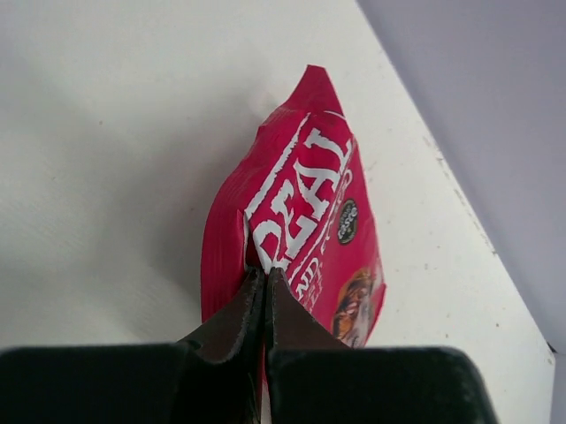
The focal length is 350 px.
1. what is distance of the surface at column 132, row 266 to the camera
About 20.8 centimeters.
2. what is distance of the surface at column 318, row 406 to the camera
About 3.0 centimeters.
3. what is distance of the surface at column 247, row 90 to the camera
About 27.3 centimeters.
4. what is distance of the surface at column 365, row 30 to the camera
About 38.6 centimeters.
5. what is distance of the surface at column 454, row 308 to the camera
About 48.3 centimeters.
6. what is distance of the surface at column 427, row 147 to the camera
About 46.2 centimeters.
